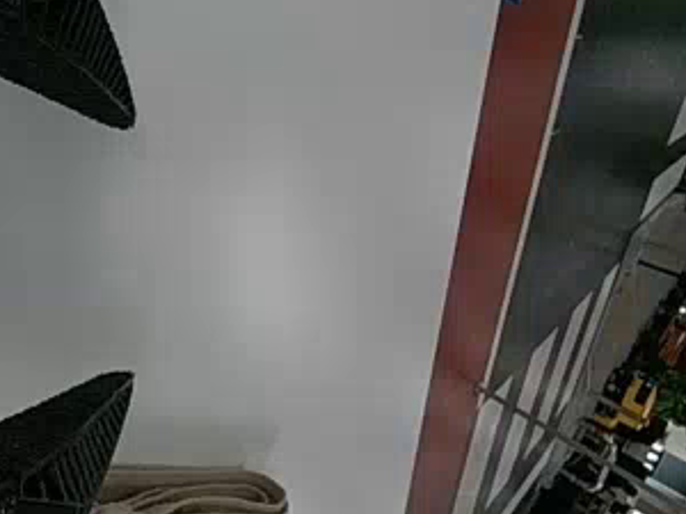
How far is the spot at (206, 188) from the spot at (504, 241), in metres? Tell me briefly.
They're about 2.83 meters apart.

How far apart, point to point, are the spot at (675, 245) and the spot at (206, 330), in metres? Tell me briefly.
Straight line: 9.26 meters.

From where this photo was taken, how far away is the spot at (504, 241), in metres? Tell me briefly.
That's 2.91 meters.

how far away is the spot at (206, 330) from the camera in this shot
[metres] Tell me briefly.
Looks like 0.31 meters.

